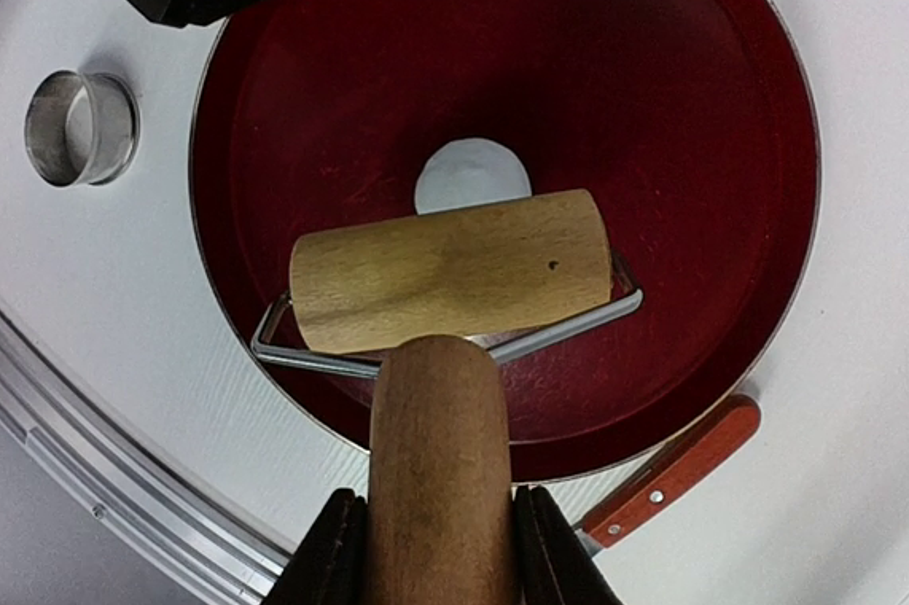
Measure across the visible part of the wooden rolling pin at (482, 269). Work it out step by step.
Physical size ≈ 9.3 cm
Edges: (294, 301), (608, 249)
Apparent size = sqrt((608 - 294)^2 + (301 - 249)^2) = 318 px
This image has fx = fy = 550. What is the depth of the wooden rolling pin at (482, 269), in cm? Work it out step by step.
Depth = focal length * physical size / apparent size = 550 * 9.3 / 318 = 16.1 cm
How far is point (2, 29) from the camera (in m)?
0.296
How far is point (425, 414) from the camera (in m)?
0.094
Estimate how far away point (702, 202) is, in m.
0.242
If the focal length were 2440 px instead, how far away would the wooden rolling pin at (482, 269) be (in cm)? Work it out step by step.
Depth = focal length * physical size / apparent size = 2440 * 9.3 / 318 = 71.4 cm
